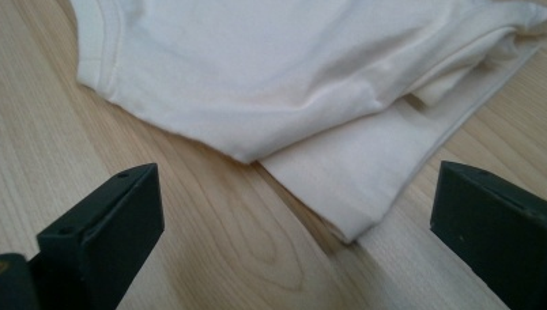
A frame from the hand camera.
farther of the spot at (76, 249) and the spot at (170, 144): spot at (170, 144)
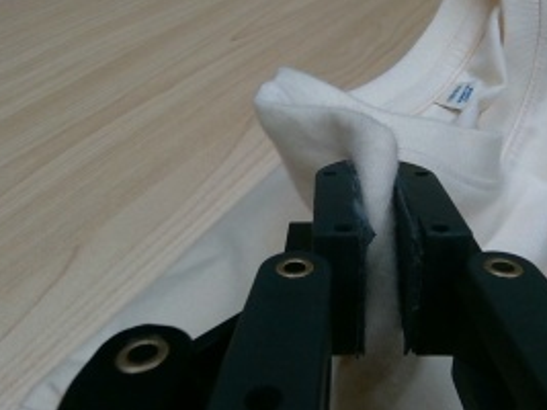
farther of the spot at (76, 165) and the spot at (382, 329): spot at (76, 165)
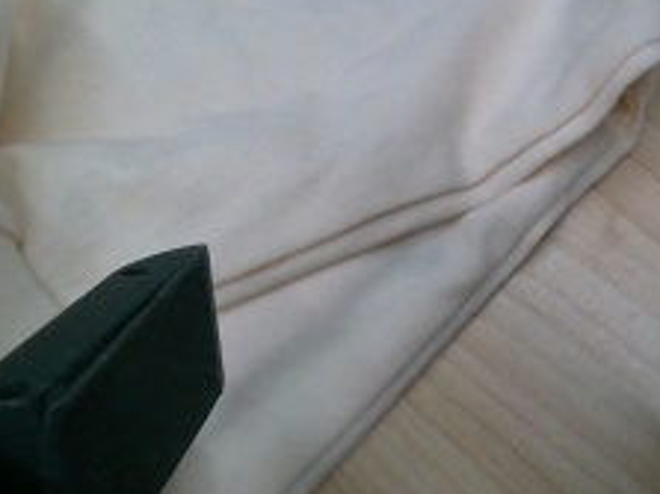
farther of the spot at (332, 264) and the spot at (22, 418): spot at (332, 264)
